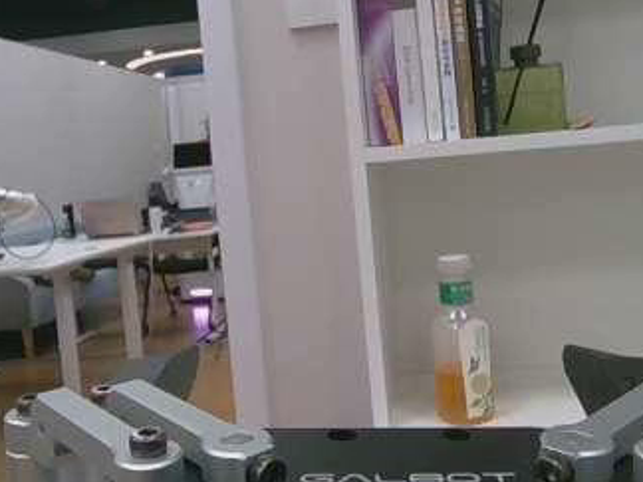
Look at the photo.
the spot at column 556, row 20 camera depth	1.10 m
depth to the spot at column 135, row 56	6.65 m
measured depth of the spot at column 463, row 201	1.15 m
the spot at column 556, row 20 / the spot at column 463, row 201 distance	0.30 m
measured depth of the spot at column 364, row 389	1.22 m
